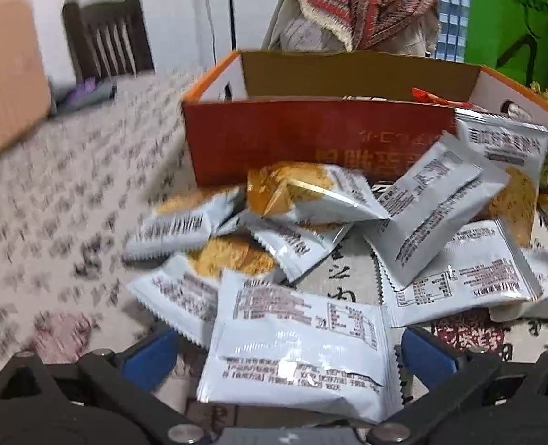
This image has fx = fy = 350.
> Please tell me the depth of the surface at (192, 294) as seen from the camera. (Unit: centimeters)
About 16.6 cm
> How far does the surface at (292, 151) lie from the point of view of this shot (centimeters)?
About 24.1 cm
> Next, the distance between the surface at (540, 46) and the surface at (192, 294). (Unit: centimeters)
About 72.3 cm
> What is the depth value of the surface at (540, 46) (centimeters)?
About 46.5 cm
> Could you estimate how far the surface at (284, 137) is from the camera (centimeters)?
About 23.4 cm
